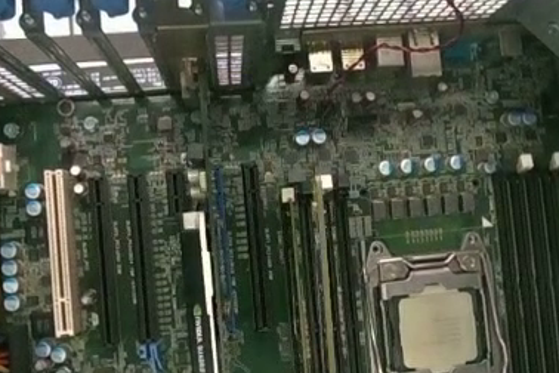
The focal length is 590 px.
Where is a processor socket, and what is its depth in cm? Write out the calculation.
Location: (436, 339)
Edges: (369, 336), (498, 314)
Apparent size = sqrt((498 - 369)**2 + (336 - 314)**2) = 131 px
True size ~ 7.5 cm
Depth = focal length * true size / apparent size = 590 * 7.5 / 131 = 33.8 cm
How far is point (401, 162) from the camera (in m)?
0.328
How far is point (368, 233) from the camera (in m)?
0.332
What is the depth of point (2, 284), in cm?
30.9
